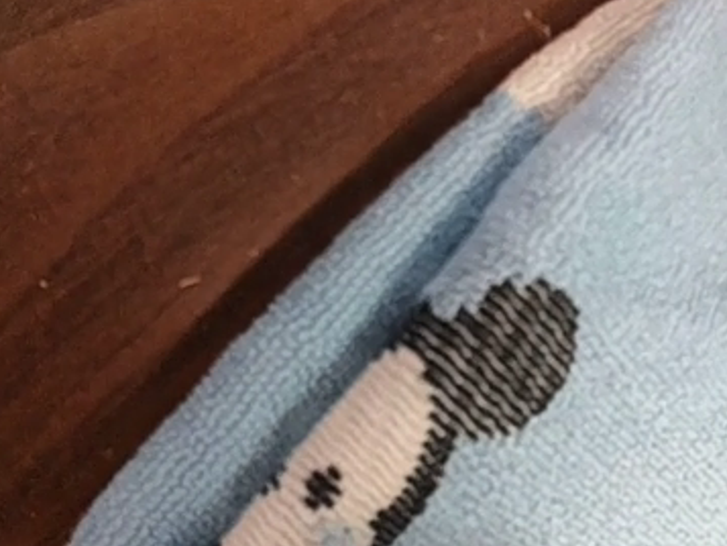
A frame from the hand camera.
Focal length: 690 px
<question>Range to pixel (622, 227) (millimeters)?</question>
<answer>~95 millimeters</answer>
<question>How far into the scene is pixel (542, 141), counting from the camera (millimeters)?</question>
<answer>~97 millimeters</answer>
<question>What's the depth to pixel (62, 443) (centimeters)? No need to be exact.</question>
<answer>~9 centimeters</answer>
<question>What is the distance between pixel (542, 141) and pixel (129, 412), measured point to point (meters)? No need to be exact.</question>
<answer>~0.07 meters</answer>
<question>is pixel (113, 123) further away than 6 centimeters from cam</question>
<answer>Yep</answer>
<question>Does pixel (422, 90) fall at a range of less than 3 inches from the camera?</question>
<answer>Nope</answer>
